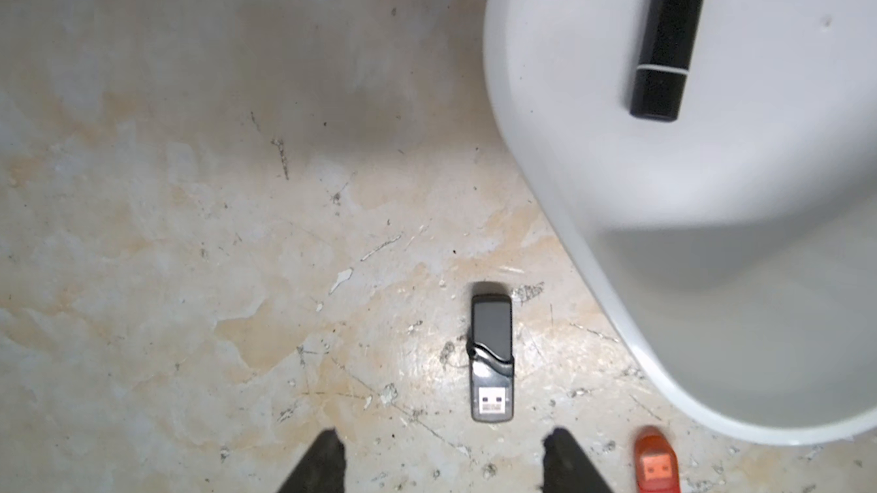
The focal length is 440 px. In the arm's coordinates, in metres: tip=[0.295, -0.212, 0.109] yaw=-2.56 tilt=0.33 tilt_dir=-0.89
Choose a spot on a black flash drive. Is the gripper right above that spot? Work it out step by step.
Black flash drive: pixel (490, 342)
Going straight down, the gripper lands at: (467, 290)
Error right in the image ≈ 0.009 m
Error up in the image ≈ -0.019 m
Image right, in the arm's axes = (cos(yaw), sin(yaw)) = (cos(-2.56), sin(-2.56)) = (-0.836, -0.549)
Image up, in the arm's axes = (-sin(yaw), cos(yaw)) = (0.549, -0.836)
Move = error right × image right + error up × image up = 0.009 × (-0.836, -0.549) + (-0.019) × (0.549, -0.836) = (-0.018, 0.011) m
New position = tip + move = (0.295, -0.212) + (-0.018, 0.011) = (0.277, -0.201) m
Length of the move = √((-0.018)² + 0.011²) = 0.021 m
Lined up (within 0.02 m)? 0.021 ≥ 0.02, so no
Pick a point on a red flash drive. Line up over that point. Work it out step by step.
Red flash drive: pixel (655, 456)
Going straight down, the gripper lands at: (467, 290)
Error right in the image ≈ 0.082 m
Error up in the image ≈ -0.068 m
Image right, in the arm's axes = (cos(yaw), sin(yaw)) = (cos(-2.56), sin(-2.56)) = (-0.836, -0.549)
Image up, in the arm's axes = (-sin(yaw), cos(yaw)) = (0.549, -0.836)
Move = error right × image right + error up × image up = 0.082 × (-0.836, -0.549) + (-0.068) × (0.549, -0.836) = (-0.106, 0.012) m
New position = tip + move = (0.295, -0.212) + (-0.106, 0.012) = (0.189, -0.200) m
Length of the move = √((-0.106)² + 0.012²) = 0.107 m
Lined up before moving (within 0.02 m)? 0.107 ≥ 0.02, so no
